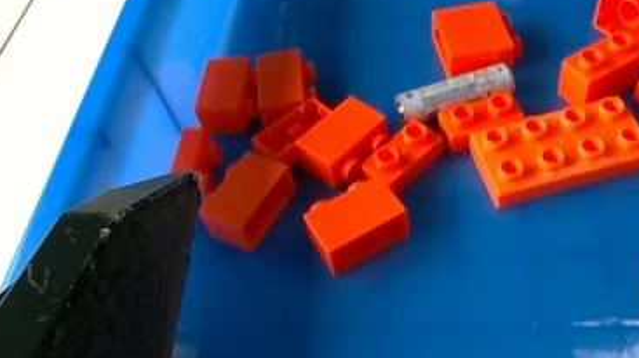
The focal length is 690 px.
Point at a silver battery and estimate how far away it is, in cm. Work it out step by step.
Position in the image: (417, 105)
Endpoints: (397, 110), (510, 74)
Span in pixels = √((510 - 397)² + (110 - 74)²) = 119 px
True span ≈ 4.5 cm
Depth = focal length × true span / span in pixels = 690 × 4.5 / 119 = 26.1 cm
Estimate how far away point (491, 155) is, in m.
0.239
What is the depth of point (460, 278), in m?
0.220
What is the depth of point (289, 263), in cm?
22.9
